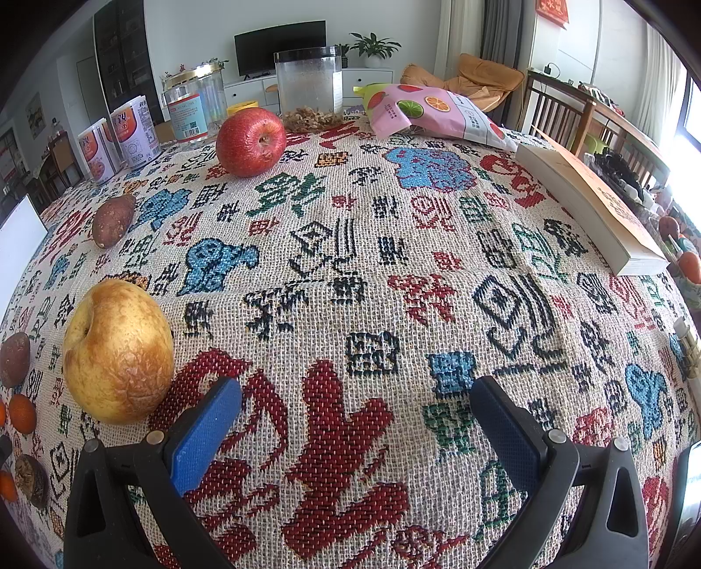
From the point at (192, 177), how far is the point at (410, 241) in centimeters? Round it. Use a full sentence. Going straight from the point at (192, 177) to the point at (410, 241) covers 25 cm.
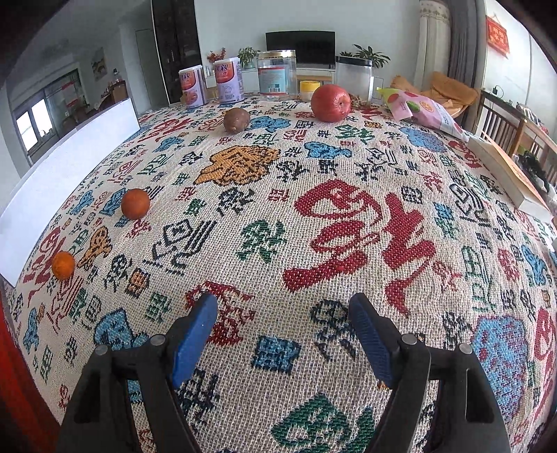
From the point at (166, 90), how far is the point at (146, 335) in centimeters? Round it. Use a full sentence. Going straight from the point at (166, 90) to the point at (146, 335) covers 383 cm.
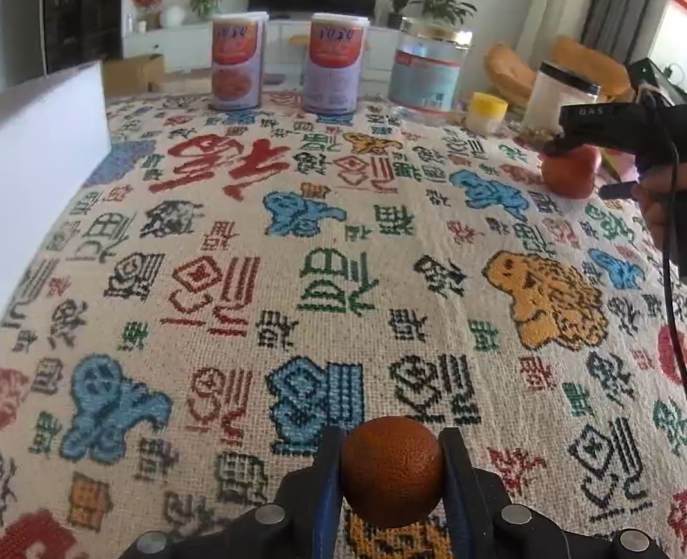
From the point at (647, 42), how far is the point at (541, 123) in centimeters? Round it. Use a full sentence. Going straight from the point at (647, 42) to the point at (541, 123) covers 224 cm.
